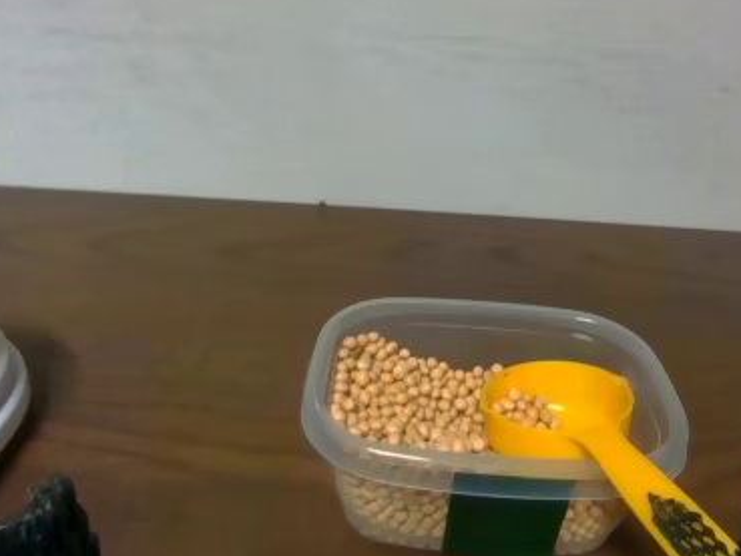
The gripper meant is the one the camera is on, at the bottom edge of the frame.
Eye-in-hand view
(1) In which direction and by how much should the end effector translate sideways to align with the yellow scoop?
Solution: My estimate is 8.5 cm to the right.
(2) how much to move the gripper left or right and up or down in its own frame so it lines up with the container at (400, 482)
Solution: Shift 0.1 cm to the left and 8.7 cm down.
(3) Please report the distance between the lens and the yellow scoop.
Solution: Around 29.8 cm.
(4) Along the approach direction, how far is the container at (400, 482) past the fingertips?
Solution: 12.1 cm in the pointing direction.
